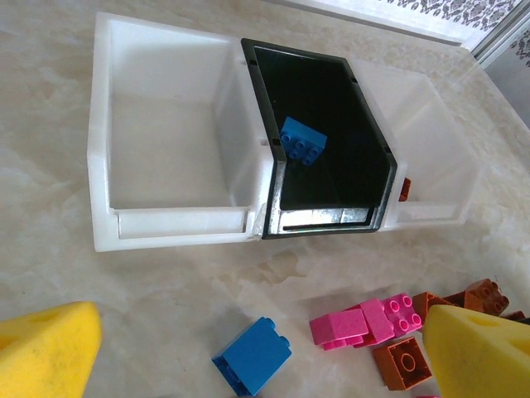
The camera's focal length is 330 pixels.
Reaching the loose blue brick means the fingers travel 1 centimetre to the left, 11 centimetres down and 8 centimetres forward.
